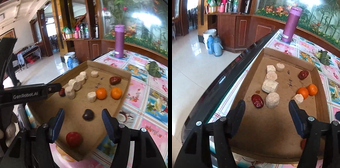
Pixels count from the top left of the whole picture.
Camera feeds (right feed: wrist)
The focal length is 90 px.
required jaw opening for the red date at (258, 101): 0.021 metres.
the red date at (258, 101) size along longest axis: 0.031 metres.
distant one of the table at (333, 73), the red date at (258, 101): The table.
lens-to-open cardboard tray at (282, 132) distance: 0.151 metres.
